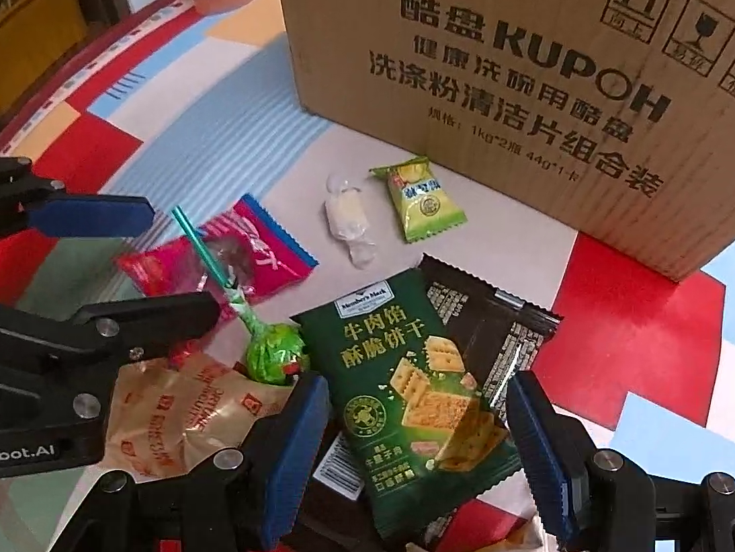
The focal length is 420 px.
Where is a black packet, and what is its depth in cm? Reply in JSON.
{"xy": [498, 331], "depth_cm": 15.1}
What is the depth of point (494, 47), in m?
0.131
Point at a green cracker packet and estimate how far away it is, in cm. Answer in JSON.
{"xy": [428, 440], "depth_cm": 12.0}
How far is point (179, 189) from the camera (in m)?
0.193
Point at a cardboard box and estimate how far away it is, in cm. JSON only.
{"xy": [539, 25], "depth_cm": 11.4}
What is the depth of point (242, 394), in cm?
12.2
